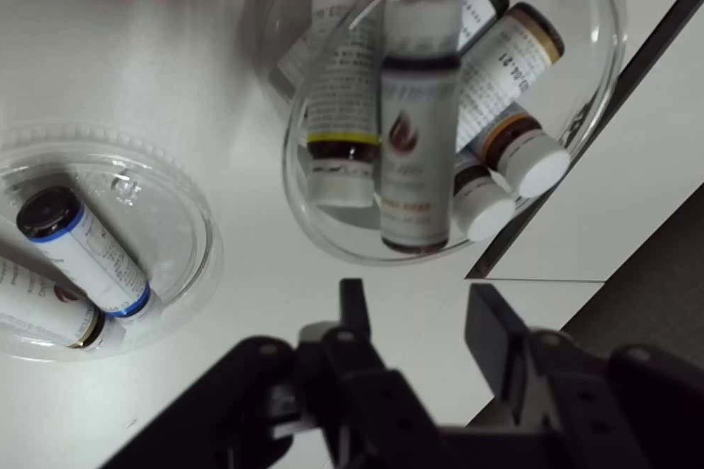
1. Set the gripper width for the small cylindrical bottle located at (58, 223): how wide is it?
23 mm.
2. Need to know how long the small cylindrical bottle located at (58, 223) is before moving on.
66 mm.
